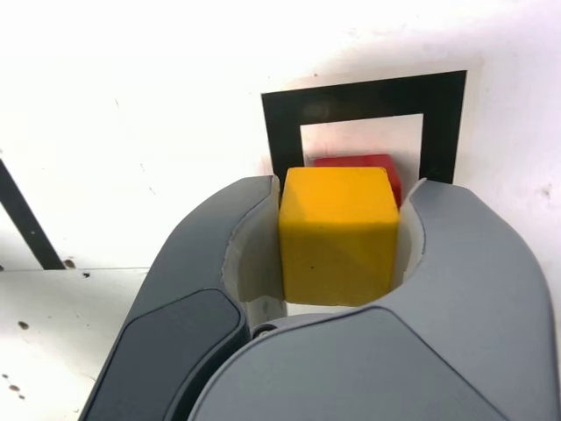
[request] Is the spot at 23,48 or the yellow cube located at 337,231 the nearer one?
[reply] yellow cube located at 337,231
[request] Is the spot at 442,86 or the spot at 152,142 the nearer one?
[reply] spot at 442,86
[request] Is the spot at 337,302 or the spot at 201,68 the nearer one?
[reply] spot at 337,302
[request] how far the yellow cube located at 337,231 from the spot at 337,302
Report lengths in inches. Digits only.
[reply] 1.2
[request] Report the depth value at the spot at 132,89. Report lengths in inches. Digits only.
[reply] 7.1
[request] distance camera the spot at 557,233
Report lengths in inches. Digits only.
[reply] 7.6
